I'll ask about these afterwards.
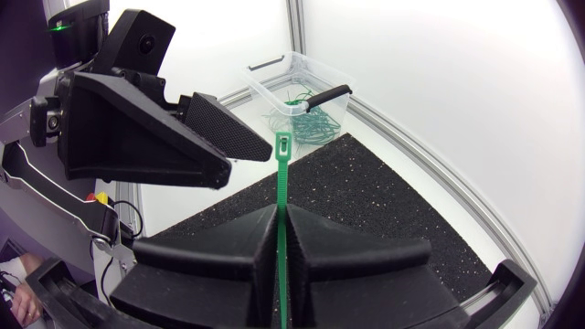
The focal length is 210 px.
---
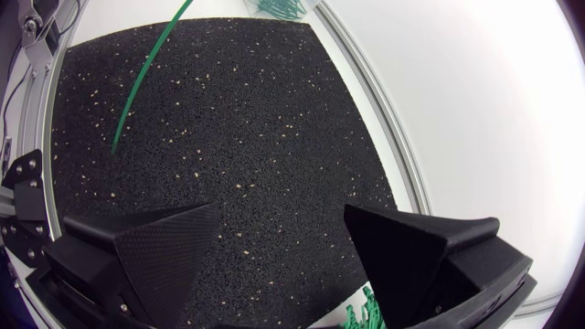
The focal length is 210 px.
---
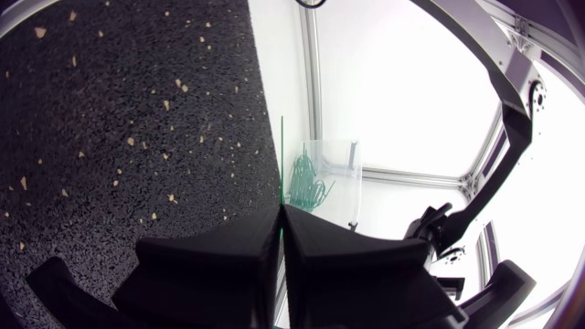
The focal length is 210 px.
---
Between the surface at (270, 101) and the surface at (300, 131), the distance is 25.5cm.
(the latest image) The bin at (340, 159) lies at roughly 52.7cm from the camera.
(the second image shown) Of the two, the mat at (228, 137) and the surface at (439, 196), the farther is the surface at (439, 196).
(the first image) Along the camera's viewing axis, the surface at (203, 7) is 47.5cm out.
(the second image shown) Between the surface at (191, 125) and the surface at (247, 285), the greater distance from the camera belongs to the surface at (191, 125).
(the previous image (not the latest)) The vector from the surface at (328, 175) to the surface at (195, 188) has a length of 21.2cm.
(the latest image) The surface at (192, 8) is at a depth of 12.8cm.
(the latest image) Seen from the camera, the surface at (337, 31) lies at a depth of 52.4cm.
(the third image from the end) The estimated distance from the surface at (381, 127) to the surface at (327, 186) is 24.4cm.
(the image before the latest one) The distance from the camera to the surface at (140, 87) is 25.0cm.
